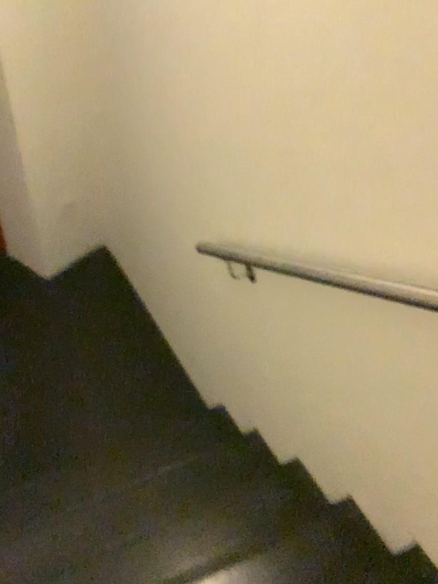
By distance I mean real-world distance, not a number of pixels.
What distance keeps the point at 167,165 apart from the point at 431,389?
1.48m

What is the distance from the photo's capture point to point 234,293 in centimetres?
266

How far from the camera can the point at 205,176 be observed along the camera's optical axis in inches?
101

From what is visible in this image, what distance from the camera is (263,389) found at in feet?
8.87

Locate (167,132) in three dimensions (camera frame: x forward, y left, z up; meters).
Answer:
(2.76, 0.18, 0.56)

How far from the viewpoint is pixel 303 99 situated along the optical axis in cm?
183

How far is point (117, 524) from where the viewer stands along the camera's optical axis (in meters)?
2.59

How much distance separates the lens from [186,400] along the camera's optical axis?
3.39 m

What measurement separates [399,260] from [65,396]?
2.11 m

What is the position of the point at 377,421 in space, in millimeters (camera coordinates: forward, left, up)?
(2020, -403, -331)

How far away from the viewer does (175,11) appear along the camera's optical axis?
237 centimetres

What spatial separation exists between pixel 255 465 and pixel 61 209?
5.43ft

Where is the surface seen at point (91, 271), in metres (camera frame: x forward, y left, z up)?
(4.03, 0.66, 0.10)

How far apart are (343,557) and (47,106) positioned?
225 centimetres

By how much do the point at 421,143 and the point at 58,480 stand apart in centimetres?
205

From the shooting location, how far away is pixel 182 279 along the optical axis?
314cm

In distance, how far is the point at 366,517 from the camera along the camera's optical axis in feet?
7.38
